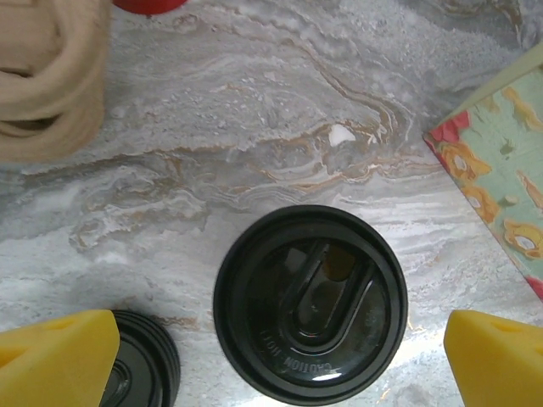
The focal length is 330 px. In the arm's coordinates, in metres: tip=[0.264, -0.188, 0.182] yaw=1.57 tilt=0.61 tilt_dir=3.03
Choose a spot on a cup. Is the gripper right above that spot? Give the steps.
Cup: at (310, 305)
Spot straight below the gripper: (271, 305)
Gap right in the picture ~ 0.017 m
Gap up in the picture ~ 0.000 m
Picture right, in the arm's axes = (cos(yaw), sin(yaw)) = (cos(1.57), sin(1.57)) = (0.001, 1.000)
Picture up, in the arm's axes = (-sin(yaw), cos(yaw)) = (-1.000, 0.001)
Move = gap right * picture right + gap up * picture up = 0.017 * (0.001, 1.000) + 0.000 * (-1.000, 0.001) = (0.000, 0.017) m
New position = tip + move = (0.264, -0.188) + (0.000, 0.017) = (0.264, -0.171) m
Length of the move = sqrt(0.000**2 + 0.017**2) = 0.017 m
Lined up (within 0.02 m)? 0.017 < 0.02, so yes
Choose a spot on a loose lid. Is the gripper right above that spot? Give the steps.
Loose lid: at (144, 365)
Spot straight below the gripper: (271, 305)
Gap right in the picture ~ -0.073 m
Gap up in the picture ~ -0.045 m
Picture right, in the arm's axes = (cos(yaw), sin(yaw)) = (cos(1.57), sin(1.57)) = (0.001, 1.000)
Picture up, in the arm's axes = (-sin(yaw), cos(yaw)) = (-1.000, 0.001)
Move = gap right * picture right + gap up * picture up = -0.073 * (0.001, 1.000) + (-0.045) * (-1.000, 0.001) = (0.045, -0.073) m
New position = tip + move = (0.264, -0.188) + (0.045, -0.073) = (0.309, -0.261) m
Length of the move = sqrt(0.045**2 + (-0.073)**2) = 0.086 m
Lined up (within 0.02 m)? 0.086 >= 0.02, so no
